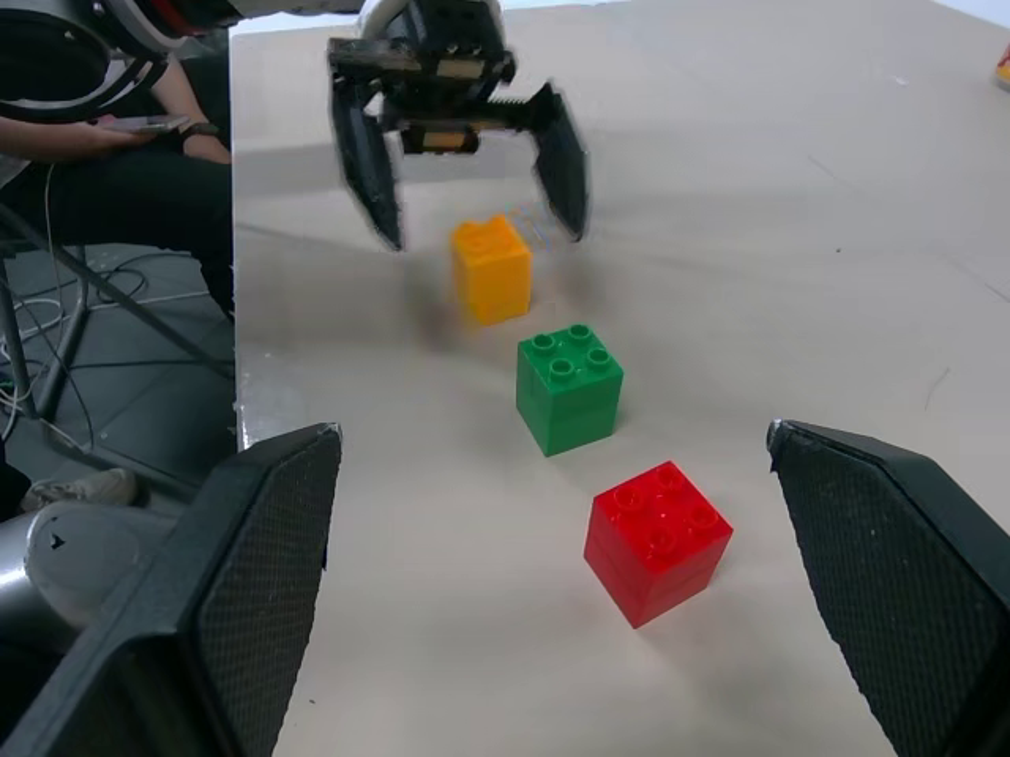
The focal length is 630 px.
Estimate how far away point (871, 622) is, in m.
0.075
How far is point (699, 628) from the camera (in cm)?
19.3
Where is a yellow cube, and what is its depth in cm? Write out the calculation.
Position in the image: (491, 268)
Opposite edges: (488, 220), (497, 322)
Size in the image = sqrt((497 - 488)^2 + (322 - 220)^2) = 102 px
Physical size ≈ 4.6 cm
Depth = focal length * physical size / size in the image = 630 * 4.6 / 102 = 28.4 cm
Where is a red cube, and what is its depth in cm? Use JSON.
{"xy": [658, 541], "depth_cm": 17.5}
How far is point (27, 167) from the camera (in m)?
0.899
